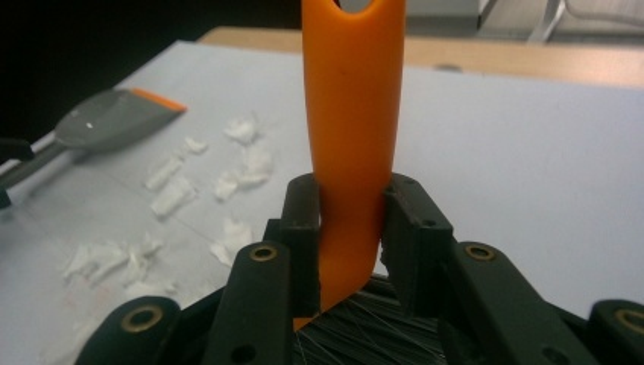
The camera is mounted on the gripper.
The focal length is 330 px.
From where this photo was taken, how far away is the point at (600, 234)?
215 mm

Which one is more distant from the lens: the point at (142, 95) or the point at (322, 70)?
the point at (142, 95)

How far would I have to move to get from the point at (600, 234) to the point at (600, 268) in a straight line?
25 mm

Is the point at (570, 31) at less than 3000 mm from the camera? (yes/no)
yes

